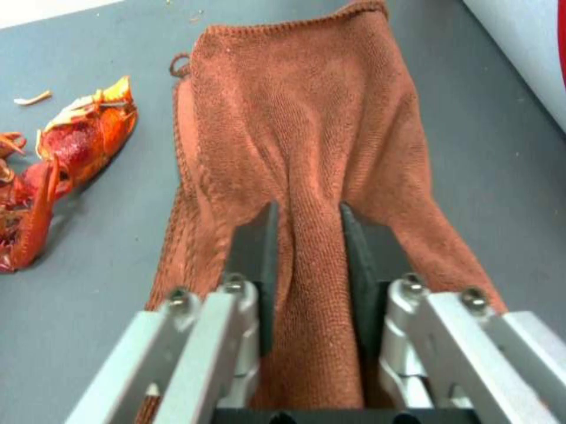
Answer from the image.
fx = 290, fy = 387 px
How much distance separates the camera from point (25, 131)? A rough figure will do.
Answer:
Roughly 0.17 m.
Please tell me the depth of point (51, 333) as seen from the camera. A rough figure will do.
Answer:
Roughly 0.11 m.
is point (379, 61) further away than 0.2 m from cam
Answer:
No.
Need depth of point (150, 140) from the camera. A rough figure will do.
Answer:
Roughly 0.16 m.
